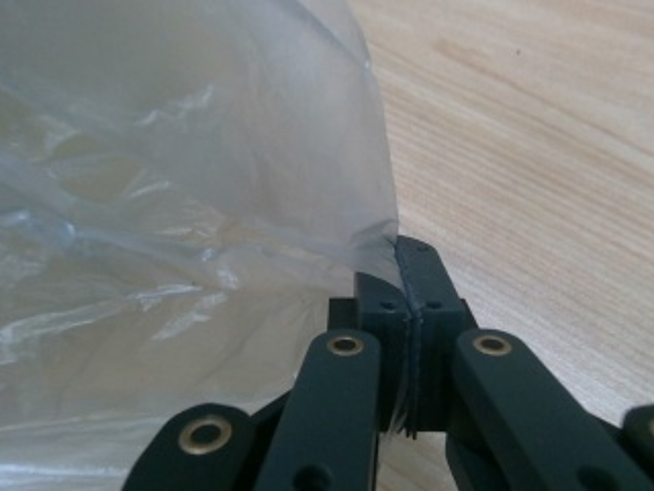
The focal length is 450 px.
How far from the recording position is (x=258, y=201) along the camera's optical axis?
138mm

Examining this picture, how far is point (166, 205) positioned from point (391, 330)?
0.303ft

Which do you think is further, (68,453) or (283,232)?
(283,232)

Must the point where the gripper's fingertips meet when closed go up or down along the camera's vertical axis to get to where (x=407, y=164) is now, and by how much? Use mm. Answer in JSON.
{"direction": "up", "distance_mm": 32}

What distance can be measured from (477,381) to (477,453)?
0.01 meters

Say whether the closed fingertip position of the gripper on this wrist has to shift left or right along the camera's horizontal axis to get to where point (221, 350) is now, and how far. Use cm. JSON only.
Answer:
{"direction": "left", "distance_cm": 4.2}

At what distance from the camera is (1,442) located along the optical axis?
0.353ft

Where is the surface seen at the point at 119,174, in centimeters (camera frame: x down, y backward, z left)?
(-2.4, -15.3, 6.9)

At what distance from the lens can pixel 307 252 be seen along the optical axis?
12.3cm

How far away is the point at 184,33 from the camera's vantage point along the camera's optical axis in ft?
0.59

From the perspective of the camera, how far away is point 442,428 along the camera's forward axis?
0.08m

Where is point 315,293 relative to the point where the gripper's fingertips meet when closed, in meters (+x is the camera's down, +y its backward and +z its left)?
(0.006, -0.005, 0.018)

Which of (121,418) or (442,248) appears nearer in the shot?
(121,418)

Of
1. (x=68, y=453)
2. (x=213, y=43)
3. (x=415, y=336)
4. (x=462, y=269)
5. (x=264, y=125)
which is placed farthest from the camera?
(x=213, y=43)

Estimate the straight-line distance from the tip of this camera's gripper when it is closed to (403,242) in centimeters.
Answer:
0.9

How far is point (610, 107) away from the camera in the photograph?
0.14 m

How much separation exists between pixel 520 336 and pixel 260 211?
0.08m

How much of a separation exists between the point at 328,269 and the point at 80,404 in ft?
0.23

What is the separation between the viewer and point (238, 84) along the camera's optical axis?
0.17 m

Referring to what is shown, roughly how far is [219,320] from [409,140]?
84 millimetres

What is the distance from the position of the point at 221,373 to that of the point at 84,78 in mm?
137

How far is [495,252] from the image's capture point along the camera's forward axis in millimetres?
128

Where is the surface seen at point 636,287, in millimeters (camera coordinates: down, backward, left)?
(12, -117, -85)

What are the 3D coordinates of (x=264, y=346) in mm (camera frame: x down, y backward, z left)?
(26, -114, 16)

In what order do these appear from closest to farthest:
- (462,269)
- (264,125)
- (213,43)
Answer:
(462,269)
(264,125)
(213,43)

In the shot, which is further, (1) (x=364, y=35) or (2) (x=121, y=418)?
(1) (x=364, y=35)

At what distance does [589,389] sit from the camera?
10.9 centimetres
